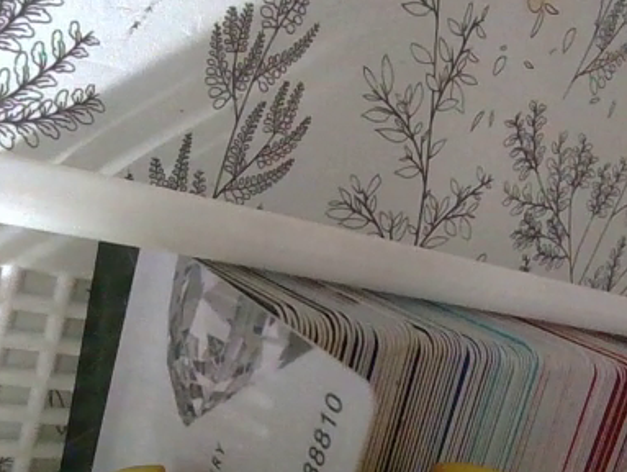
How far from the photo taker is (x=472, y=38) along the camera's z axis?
0.15 m

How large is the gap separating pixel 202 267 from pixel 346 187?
6.4cm

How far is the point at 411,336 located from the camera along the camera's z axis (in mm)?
90

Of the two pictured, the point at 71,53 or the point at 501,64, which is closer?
the point at 71,53

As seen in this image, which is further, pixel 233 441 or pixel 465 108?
pixel 465 108

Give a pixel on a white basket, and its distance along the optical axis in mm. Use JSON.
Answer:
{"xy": [95, 195], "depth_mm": 78}

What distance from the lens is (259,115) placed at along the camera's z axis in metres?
0.13

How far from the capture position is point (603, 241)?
0.19 meters

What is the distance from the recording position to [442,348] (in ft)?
0.30

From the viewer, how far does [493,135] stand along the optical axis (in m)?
0.16

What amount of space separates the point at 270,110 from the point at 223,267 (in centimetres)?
5.2

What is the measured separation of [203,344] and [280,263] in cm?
1.7

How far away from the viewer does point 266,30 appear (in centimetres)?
12.6

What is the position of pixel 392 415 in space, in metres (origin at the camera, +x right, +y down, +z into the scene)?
(0.011, 0.025, 0.089)

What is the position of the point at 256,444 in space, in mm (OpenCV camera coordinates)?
(-7, 25, 77)

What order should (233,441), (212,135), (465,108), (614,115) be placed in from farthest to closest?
1. (614,115)
2. (465,108)
3. (212,135)
4. (233,441)

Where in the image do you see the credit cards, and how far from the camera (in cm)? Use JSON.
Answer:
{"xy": [552, 384], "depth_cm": 10.7}

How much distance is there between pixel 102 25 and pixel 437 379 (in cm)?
8.2

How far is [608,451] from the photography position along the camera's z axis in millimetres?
119
